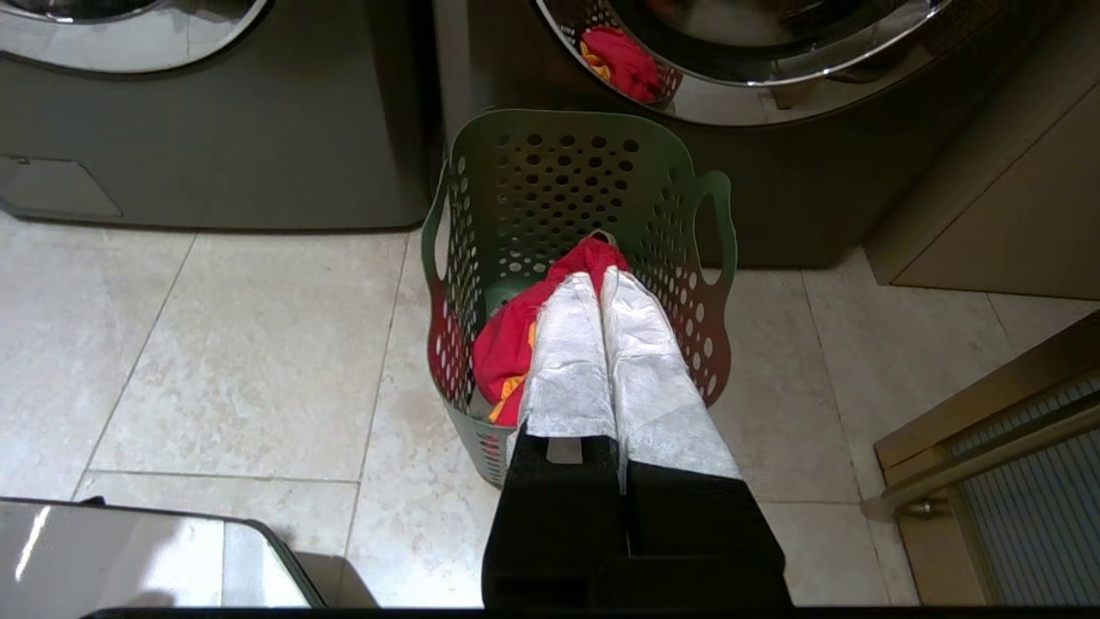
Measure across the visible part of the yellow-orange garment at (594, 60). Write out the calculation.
True size ≈ 5.4 cm
Endpoints: (580, 44), (610, 78)
Size in the image = √((610 - 580)² + (78 - 44)²) = 45 px
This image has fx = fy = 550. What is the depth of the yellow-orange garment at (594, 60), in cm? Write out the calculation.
Depth = focal length · true size / size in the image = 550 · 5.4 / 45 = 66.0 cm
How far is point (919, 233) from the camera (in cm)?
90.5
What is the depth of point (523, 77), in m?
0.689
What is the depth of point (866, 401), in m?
0.876
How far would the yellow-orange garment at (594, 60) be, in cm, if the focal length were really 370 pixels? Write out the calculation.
Depth = focal length · true size / size in the image = 370 · 5.4 / 45 = 44.4 cm
